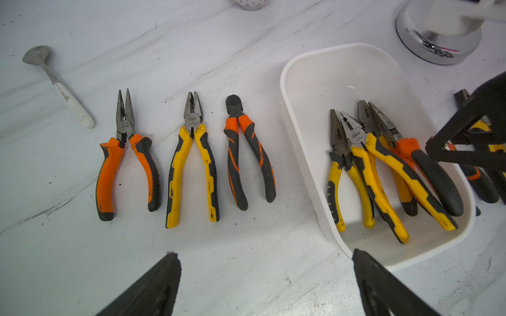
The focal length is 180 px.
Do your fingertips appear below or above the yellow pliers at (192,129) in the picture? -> below
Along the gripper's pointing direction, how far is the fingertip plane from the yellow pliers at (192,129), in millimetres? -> around 172 mm
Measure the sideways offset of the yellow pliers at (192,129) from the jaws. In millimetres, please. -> left: 95 mm
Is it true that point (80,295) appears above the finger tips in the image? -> no
